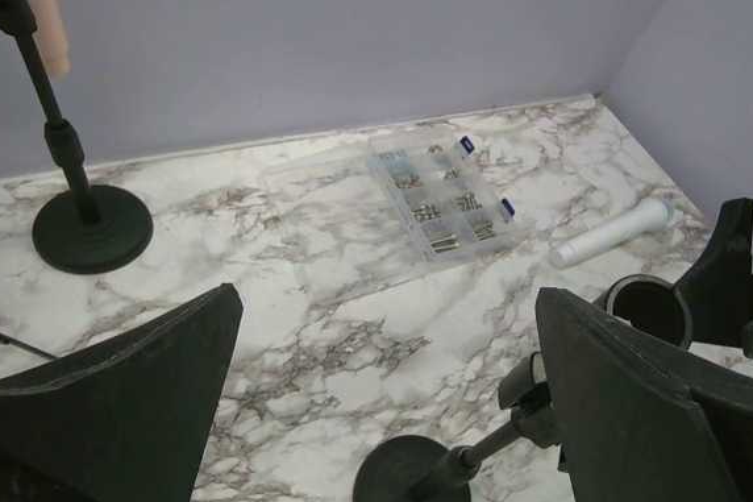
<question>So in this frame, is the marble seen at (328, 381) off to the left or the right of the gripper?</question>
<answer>Left</answer>
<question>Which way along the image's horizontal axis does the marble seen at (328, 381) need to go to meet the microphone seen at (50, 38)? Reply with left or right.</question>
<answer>Left</answer>
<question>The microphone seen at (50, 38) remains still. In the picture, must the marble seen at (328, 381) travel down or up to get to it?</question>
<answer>Up</answer>
